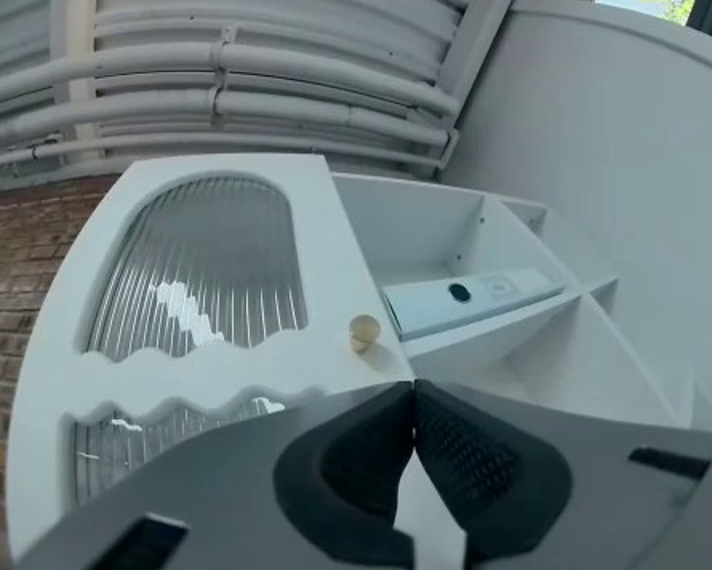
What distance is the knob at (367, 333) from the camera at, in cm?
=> 16.3 centimetres
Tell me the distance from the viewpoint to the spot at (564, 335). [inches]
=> 14.0 inches
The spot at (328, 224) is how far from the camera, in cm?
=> 26.7 centimetres
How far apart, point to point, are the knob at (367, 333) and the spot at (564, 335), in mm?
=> 440 millimetres
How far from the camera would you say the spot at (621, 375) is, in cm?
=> 25.3 centimetres
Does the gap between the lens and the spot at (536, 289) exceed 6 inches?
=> yes
